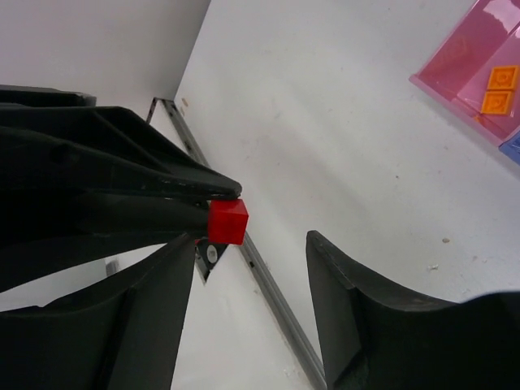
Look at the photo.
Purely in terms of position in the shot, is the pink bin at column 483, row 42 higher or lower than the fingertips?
higher

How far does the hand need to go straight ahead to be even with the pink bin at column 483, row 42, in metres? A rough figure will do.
about 0.15 metres

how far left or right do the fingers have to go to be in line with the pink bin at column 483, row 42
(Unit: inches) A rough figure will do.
right 6 inches

